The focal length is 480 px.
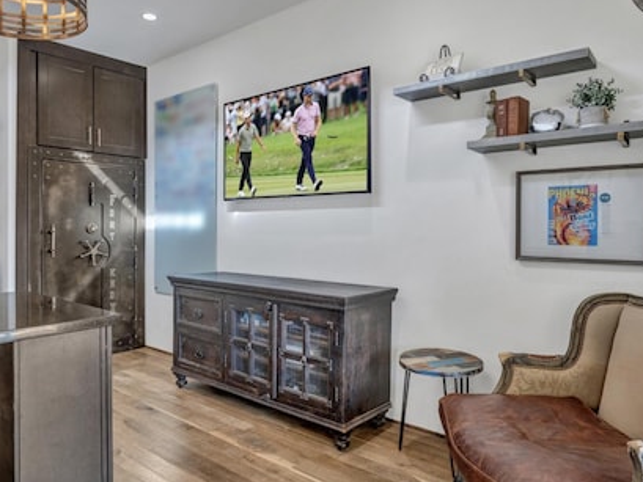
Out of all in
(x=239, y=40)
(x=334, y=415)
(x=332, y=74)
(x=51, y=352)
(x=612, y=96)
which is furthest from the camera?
(x=239, y=40)

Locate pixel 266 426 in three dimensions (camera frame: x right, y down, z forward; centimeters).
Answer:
(-34, 114, 294)

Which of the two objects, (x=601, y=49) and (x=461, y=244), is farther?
(x=461, y=244)

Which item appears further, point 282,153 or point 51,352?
point 282,153

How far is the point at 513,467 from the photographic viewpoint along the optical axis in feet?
5.03

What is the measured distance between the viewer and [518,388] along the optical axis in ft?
7.14

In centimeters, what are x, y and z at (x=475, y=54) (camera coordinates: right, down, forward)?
(86, -105, 274)

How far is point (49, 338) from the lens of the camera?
173 centimetres

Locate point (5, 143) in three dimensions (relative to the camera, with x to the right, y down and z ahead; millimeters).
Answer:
(-2677, -824, 3953)

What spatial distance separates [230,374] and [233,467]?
33.7 inches

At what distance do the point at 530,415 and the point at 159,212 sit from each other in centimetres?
376

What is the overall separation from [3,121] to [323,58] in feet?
9.12

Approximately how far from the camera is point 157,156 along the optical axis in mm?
4659

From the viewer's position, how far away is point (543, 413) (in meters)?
1.93

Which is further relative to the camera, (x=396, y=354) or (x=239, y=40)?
(x=239, y=40)

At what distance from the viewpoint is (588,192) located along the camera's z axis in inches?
94.0

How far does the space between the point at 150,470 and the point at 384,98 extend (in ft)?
8.27

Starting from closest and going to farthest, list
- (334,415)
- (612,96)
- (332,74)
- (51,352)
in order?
1. (51,352)
2. (612,96)
3. (334,415)
4. (332,74)

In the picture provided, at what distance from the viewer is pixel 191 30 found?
3.94 metres

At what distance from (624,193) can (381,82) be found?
1.53 m

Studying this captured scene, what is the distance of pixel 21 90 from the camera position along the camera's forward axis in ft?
12.9

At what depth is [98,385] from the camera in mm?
1879

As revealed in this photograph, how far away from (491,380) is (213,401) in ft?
6.07
